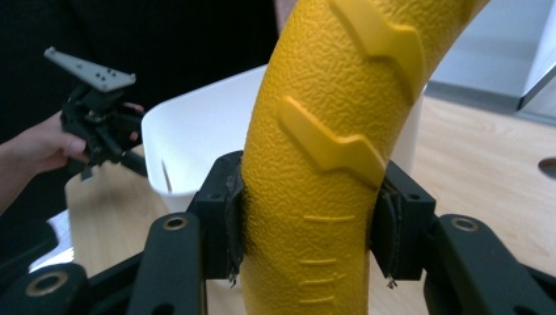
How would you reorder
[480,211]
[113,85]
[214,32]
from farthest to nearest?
1. [214,32]
2. [113,85]
3. [480,211]

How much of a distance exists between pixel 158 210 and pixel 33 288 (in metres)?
0.39

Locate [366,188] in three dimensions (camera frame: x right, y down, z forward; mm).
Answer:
(23, 8, 72)

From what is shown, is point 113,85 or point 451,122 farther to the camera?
point 451,122

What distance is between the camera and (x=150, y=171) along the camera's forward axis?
8.79 inches

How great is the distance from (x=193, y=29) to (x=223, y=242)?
133.5 centimetres

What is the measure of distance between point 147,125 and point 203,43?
3.634 ft

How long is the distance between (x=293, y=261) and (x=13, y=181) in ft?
1.51

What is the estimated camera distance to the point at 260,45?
146.1cm

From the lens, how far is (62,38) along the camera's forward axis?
1.00 meters

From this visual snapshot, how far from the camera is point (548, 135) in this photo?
383mm

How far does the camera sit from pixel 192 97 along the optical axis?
0.34m

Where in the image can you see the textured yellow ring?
[315, 171]

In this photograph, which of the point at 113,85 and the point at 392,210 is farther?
the point at 113,85

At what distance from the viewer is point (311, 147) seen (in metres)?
0.07

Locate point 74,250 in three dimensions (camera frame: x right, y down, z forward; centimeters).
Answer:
(-27.2, 12.4, 37.8)

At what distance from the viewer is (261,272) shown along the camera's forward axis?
0.08 meters

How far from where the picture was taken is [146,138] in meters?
0.28
